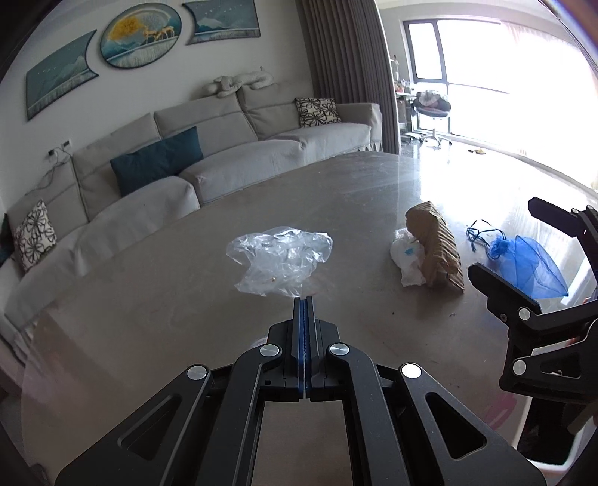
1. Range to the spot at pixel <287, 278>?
264 mm
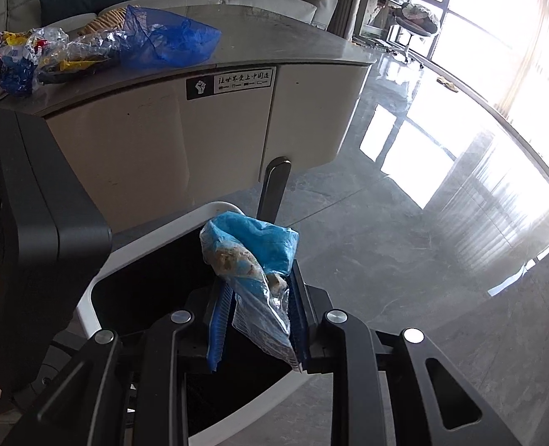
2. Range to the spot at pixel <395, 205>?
749 mm
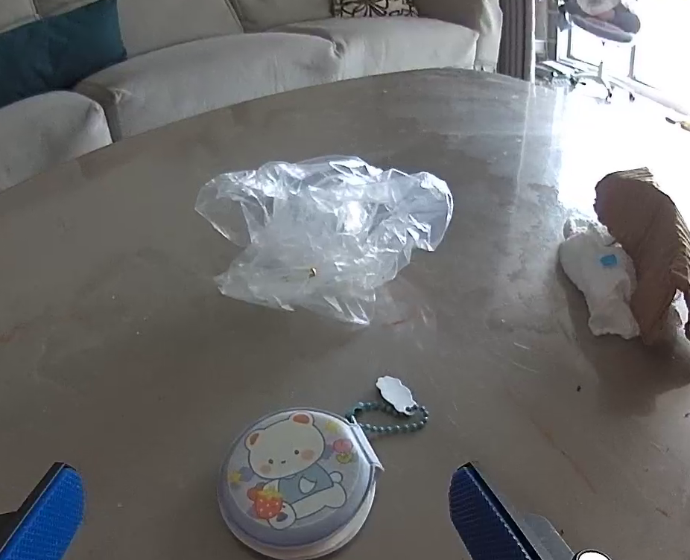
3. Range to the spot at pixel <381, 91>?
611 mm
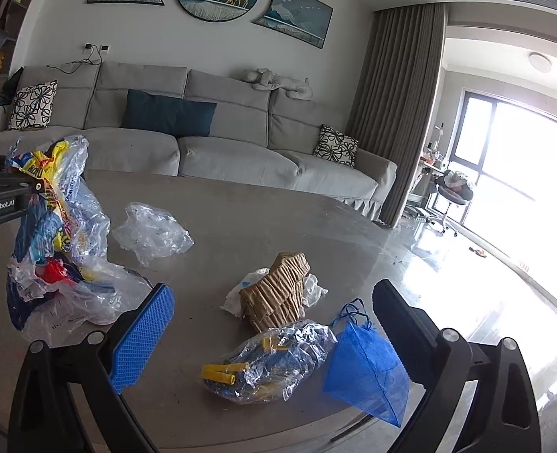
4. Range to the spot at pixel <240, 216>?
545 mm
